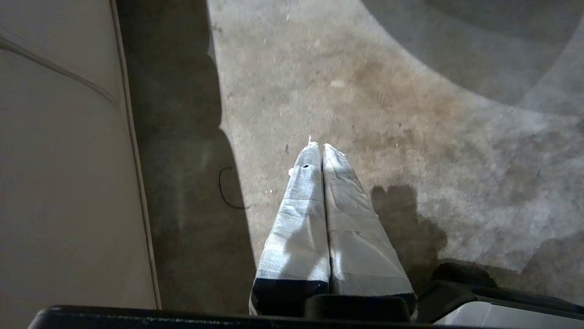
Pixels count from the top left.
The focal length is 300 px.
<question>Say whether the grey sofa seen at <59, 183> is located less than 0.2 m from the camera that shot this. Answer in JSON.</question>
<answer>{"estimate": false}</answer>
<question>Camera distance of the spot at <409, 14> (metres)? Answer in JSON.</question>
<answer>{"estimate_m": 0.629}</answer>
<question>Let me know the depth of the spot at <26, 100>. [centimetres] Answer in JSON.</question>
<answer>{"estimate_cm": 24.0}</answer>
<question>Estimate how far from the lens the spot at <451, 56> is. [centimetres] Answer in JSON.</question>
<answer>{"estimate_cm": 62.6}</answer>
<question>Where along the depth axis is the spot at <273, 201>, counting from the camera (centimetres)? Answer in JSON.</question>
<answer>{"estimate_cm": 59.3}</answer>
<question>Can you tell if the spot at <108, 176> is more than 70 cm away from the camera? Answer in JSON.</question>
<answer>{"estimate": false}</answer>
